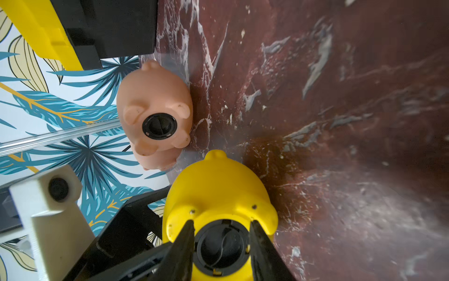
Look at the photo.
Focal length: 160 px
What lateral offset separates the peach-pink piggy bank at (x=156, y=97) from the gripper's fingertips? Answer: Roughly 7.9 cm left.
Q: in the gripper's own frame, how should the end effector translate to align with the black plug? Answer: It needs 0.0 cm right and 2.9 cm down.
In the direction the fingers point, how far is the peach-pink piggy bank ahead of the jaws? Answer: Looks like 12.6 cm.
